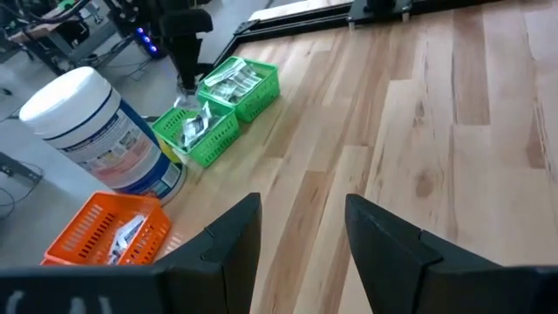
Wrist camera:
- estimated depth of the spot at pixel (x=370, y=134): 40.3 centimeters
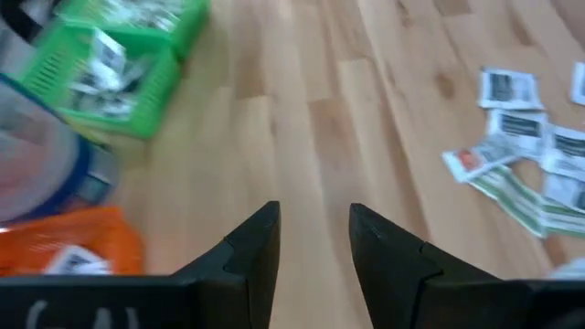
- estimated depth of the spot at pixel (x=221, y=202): 29.2 centimeters
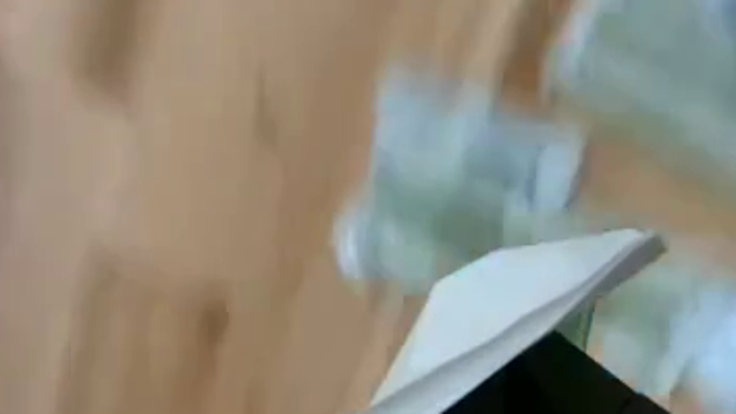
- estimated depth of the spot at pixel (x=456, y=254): 16.1 centimeters
